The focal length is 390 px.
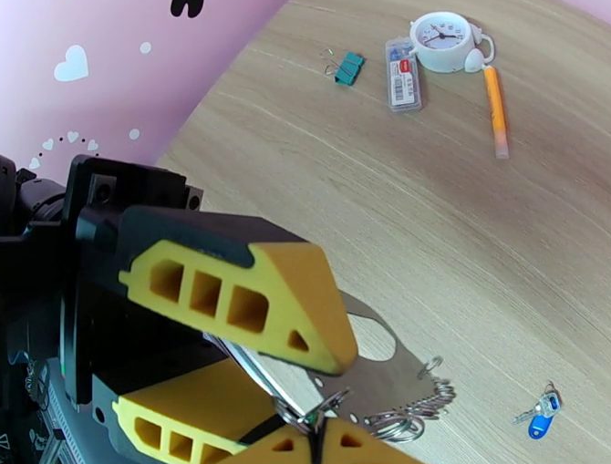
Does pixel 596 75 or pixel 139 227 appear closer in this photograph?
pixel 139 227

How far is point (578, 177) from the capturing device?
1.121 feet

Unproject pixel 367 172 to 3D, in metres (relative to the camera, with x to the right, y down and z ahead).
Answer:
(0.077, -0.073, 0.468)

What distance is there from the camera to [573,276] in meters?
0.319

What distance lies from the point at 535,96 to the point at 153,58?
65.0 centimetres

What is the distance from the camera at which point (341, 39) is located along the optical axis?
564 millimetres

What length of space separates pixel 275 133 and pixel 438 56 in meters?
0.261

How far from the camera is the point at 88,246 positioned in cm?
9.4

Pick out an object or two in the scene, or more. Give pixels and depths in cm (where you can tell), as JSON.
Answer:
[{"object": "orange pencil", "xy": [496, 111], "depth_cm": 39.9}, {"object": "teal clip", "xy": [350, 67], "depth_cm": 52.2}, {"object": "small white clock", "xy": [440, 40], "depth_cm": 44.1}, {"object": "red-and-white tag", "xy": [404, 84], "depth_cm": 46.2}, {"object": "keyring", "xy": [371, 368]}, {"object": "table", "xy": [299, 161], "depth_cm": 52.4}]

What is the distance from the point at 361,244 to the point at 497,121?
0.222m

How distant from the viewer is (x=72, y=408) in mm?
621

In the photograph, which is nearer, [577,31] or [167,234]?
[167,234]

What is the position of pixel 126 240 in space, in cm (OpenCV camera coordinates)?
(-4.5, 0.2, 8.9)

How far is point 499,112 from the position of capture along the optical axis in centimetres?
39.6

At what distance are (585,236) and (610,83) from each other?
8.95 inches

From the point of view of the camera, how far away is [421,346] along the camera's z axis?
377mm

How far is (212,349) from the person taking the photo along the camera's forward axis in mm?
145
